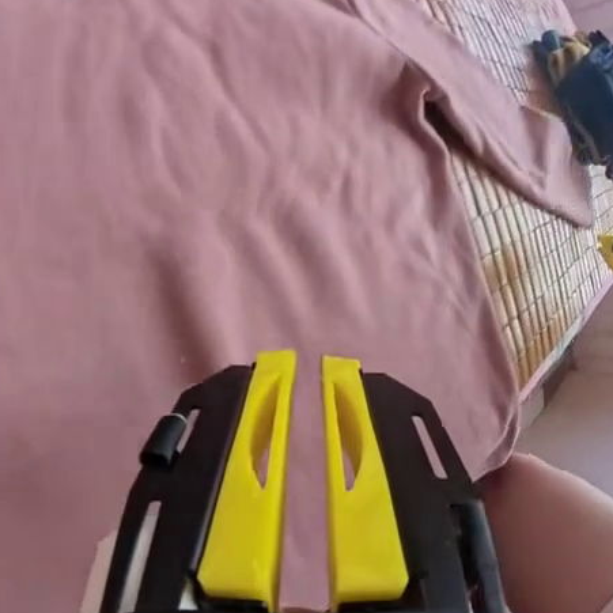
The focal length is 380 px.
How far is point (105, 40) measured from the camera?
0.20m

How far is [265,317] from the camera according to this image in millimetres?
251

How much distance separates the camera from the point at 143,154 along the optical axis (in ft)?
0.70

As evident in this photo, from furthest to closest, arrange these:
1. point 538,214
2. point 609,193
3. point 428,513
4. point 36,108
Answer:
point 609,193 > point 538,214 > point 36,108 > point 428,513

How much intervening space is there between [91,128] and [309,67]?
18.4cm

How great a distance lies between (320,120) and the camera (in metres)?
0.29

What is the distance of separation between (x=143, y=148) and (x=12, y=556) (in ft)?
0.82

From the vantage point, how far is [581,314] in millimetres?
614

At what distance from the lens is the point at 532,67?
0.61 metres

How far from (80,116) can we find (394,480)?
0.809ft

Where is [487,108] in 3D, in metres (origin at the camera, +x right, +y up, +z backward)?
(0.249, 0.284, -0.468)

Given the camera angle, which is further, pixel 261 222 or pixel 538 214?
pixel 538 214

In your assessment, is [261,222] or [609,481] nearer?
[261,222]

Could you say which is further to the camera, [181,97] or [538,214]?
[538,214]

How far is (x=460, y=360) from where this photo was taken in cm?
36.2

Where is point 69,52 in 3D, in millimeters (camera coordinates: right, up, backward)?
(-148, 165, -187)

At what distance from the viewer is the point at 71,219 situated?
0.19m

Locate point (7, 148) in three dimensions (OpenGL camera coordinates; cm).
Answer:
(-16.7, 9.4, -16.9)

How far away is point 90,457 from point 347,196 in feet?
0.84

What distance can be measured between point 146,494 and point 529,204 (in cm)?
59.4

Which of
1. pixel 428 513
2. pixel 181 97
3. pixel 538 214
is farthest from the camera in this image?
pixel 538 214

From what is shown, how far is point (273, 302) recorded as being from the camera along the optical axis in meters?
0.26

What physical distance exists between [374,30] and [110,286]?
0.35m
